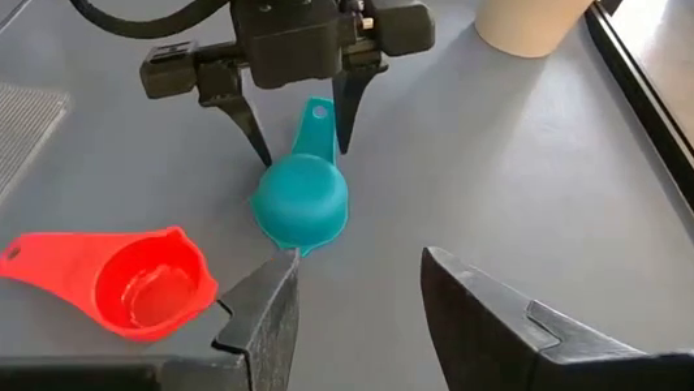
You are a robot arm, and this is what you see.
Say the depth of the spot at pixel (7,200).
(a) 16.2 inches
(b) 11.1 inches
b
If you measured from the camera, would the spot at pixel (496,159) or the spot at pixel (464,283) be closer?
(a) the spot at pixel (464,283)
(b) the spot at pixel (496,159)
a
What depth does the camera see the spot at pixel (344,128) at?
(a) 12.3 inches
(b) 7.3 inches
a
How far back from the lens is the spot at pixel (124,206)?
(a) 11.5 inches
(b) 7.7 inches
(c) 17.2 inches
a
what depth is the spot at pixel (358,282) at
(a) 6.9 inches
(b) 11.1 inches
b
I need to know: is the spot at pixel (119,81) over 8 inches from the camera?
(a) No
(b) Yes
b
